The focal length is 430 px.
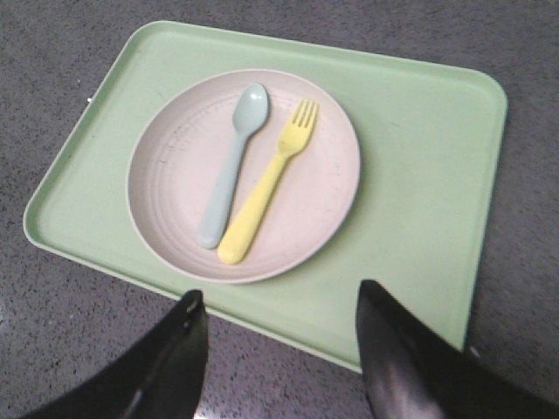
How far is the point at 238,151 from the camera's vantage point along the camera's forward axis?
1.301 feet

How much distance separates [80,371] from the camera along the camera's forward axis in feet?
1.11

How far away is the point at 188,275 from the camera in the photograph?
330 mm

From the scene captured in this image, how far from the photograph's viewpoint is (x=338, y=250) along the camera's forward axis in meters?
0.34

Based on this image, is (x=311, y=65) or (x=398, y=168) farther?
(x=311, y=65)

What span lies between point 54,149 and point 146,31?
0.16 metres

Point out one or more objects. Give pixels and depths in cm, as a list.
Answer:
- spoon [229, 170]: 39.0 cm
- fork [266, 192]: 36.8 cm
- tray [419, 175]: 35.8 cm
- plate [179, 166]: 40.6 cm

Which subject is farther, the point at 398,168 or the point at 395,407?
the point at 398,168

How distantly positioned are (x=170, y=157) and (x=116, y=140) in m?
0.07

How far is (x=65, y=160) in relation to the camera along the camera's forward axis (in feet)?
1.39

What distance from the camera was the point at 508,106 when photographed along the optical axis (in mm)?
373

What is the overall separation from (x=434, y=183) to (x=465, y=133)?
0.05 m

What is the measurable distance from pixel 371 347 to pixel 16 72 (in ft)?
1.80

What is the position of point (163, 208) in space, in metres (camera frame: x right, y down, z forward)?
(-0.102, 0.008, 0.388)

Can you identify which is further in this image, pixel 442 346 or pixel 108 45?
pixel 108 45

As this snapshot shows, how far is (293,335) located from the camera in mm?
319

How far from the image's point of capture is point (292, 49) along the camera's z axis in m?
0.44

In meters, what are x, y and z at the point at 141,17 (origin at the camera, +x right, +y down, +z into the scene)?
(-0.159, -0.214, 0.508)
